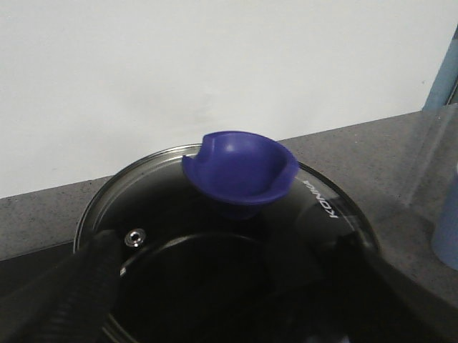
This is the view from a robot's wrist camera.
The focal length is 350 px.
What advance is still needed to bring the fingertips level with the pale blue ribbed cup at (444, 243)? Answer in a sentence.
The pale blue ribbed cup at (444, 243) lies ahead of the gripper tips, along the gripper axis, by 0.235 m.
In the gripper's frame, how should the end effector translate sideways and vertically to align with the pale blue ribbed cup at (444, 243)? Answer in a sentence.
In the tool frame, pointing the fingers straight at the pale blue ribbed cup at (444, 243) calls for a shift of 0.241 m right and 0.155 m down.
